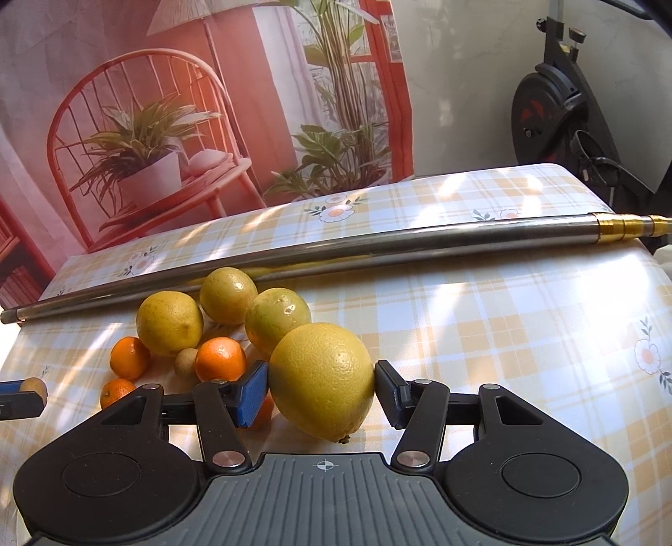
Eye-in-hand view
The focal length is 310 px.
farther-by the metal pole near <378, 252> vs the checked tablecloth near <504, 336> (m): 0.059
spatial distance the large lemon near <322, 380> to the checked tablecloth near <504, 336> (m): 0.142
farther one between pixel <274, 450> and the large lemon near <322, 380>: pixel <274, 450>
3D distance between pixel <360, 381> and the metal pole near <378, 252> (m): 0.143
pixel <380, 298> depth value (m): 0.241
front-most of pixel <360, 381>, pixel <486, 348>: pixel <360, 381>
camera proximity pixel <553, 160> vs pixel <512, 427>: pixel <512, 427>
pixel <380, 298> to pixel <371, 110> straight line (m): 0.697
